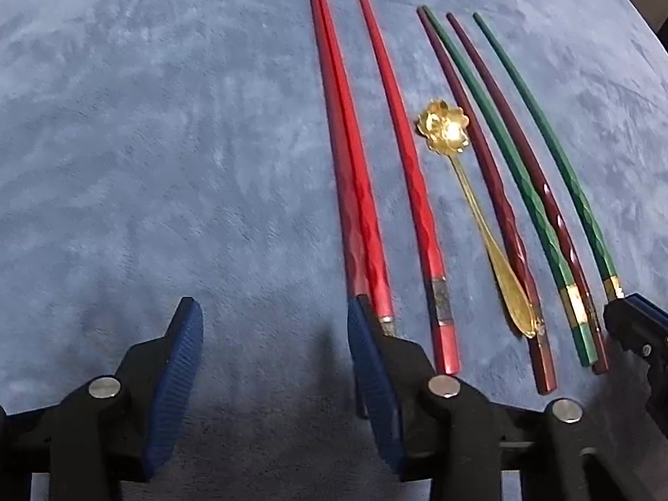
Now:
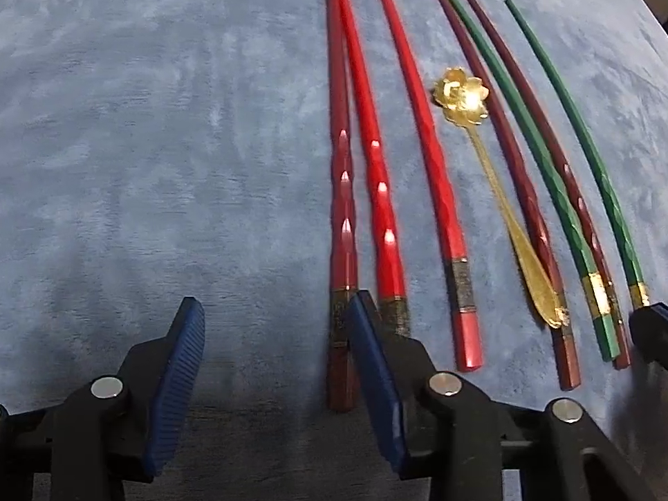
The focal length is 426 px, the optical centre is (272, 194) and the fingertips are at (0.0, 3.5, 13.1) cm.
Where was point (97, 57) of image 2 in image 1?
[111, 103]
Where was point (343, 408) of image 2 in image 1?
[336, 412]
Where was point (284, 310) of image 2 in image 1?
[282, 326]
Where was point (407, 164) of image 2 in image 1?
[392, 193]
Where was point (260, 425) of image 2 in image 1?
[261, 426]
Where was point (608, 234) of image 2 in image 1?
[585, 248]
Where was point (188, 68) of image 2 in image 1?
[194, 112]
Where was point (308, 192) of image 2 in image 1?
[301, 222]
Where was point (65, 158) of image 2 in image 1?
[88, 197]
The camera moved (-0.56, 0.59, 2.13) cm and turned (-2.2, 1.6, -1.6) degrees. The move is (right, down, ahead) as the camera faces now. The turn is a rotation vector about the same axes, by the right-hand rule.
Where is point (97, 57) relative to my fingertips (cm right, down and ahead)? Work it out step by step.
In image 1: (111, 103)
Lens distortion: too large to triangulate
Depth by eye ≈ 16.7 cm
Right of the camera ≈ -7.6 cm
Down from the camera ≈ -6.0 cm
Offset = (right, down, depth) − fingertips = (-7.6, -6.0, 16.7) − (0.0, 3.5, 13.1) = (-7.6, -9.5, 3.6) cm
Between the fingers? no
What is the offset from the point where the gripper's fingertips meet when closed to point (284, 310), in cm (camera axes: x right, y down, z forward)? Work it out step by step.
In image 1: (282, 326)
Lens distortion: small
Corrected for the turn = (282, 326) rotated by (2.2, -1.6, 1.6) degrees = (267, 308)
Parallax in x = 267 − 284 = -17 px
Pixels from centre = 267 − 272 = -5 px
Depth = (focal length × move right − pixels from centre × move ahead) / parallax = (426 × (-0.56) − (-5) × 2.13) / (-17) = (-238.56 − (-10.65)) / (-17) = -227.91 / (-17) = 13.4 cm
Right of the camera = (x − centre x) × depth / focal length = (284 − 272) × 13.4 / 426 = 0.4 cm
Down from the camera = (y − centre y) × depth / focal length = (310 − 194) × 13.4 / 426 = 3.6 cm
Offset = (right, down, depth) − fingertips = (0.4, 3.6, 13.4) − (0.0, 3.5, 13.1) = (0.4, 0.1, 0.3) cm
Between the fingers? yes
